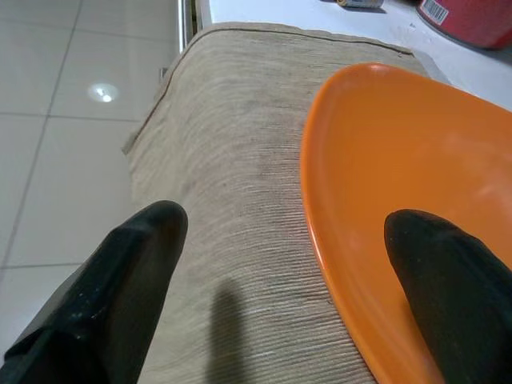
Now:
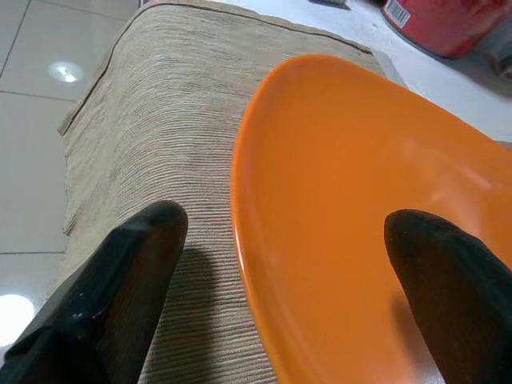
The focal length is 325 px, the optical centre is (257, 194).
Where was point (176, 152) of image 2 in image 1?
[246, 164]
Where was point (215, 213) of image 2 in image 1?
[288, 217]
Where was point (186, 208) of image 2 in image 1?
[263, 214]
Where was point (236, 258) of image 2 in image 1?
[313, 256]
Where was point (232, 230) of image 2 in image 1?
[307, 231]
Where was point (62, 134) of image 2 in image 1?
[125, 152]
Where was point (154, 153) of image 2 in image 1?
[226, 166]
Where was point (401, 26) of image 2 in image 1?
[439, 23]
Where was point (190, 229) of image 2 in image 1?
[268, 232]
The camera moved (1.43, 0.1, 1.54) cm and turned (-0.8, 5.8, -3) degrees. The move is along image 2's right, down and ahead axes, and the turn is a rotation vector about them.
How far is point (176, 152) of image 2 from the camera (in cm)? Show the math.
Match in image 1: (246, 164)
Lens distortion: small
With the camera's turn undone = (246, 164) rotated by (0.8, -5.8, 3) degrees = (215, 158)
Parallax in x = 215 − 176 = 39 px
Pixels from centre = 215 − 257 = -42 px
Depth = (focal length × move right − pixels from centre × move ahead) / parallax = (325 × 1.43 − (-42) × 1.54) / 39 = (464.75 − (-64.68)) / 39 = 529.43 / 39 = 13.6 cm
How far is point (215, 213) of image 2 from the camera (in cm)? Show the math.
Match in image 1: (288, 217)
Lens distortion: small
With the camera's turn undone = (288, 217) rotated by (0.8, -5.8, 3) degrees = (254, 213)
Parallax in x = 254 − 215 = 39 px
Pixels from centre = 254 − 257 = -3 px
Depth = (focal length × move right − pixels from centre × move ahead) / parallax = (325 × 1.43 − (-3) × 1.54) / 39 = (464.75 − (-4.62)) / 39 = 469.37 / 39 = 12.0 cm
